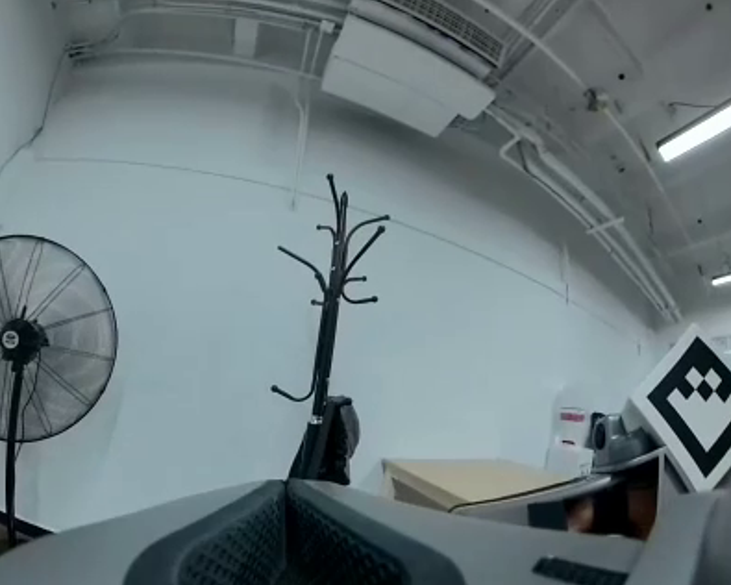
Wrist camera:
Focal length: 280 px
the spot at pixel (x=61, y=478) distance from lens: 0.62 m.
sensor-to-spot at pixel (x=285, y=326) distance: 1.38 m.
distance from camera to the spot at pixel (x=284, y=298): 1.42 m.
the spot at pixel (x=174, y=202)/the spot at pixel (x=506, y=287) farther from lens: The spot at pixel (x=506, y=287).
farther target (the spot at pixel (x=522, y=176), the spot at pixel (x=119, y=495)): The spot at pixel (x=522, y=176).
